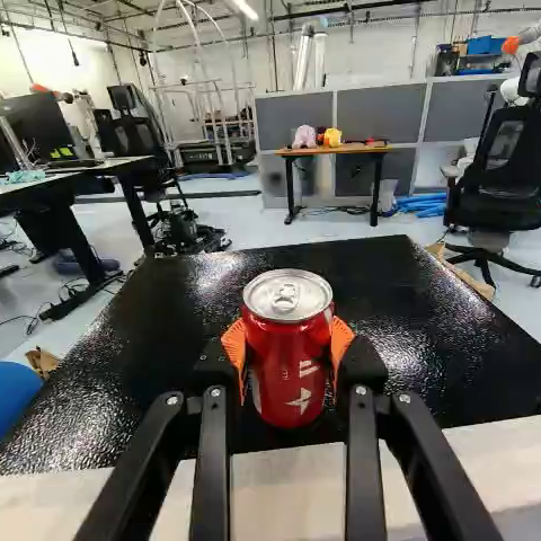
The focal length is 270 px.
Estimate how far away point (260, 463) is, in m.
0.180
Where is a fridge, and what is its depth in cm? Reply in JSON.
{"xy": [422, 298], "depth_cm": 32.4}
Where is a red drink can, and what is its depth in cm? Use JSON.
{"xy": [292, 355], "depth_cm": 16.5}
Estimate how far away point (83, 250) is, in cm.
174.9
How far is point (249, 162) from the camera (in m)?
6.090
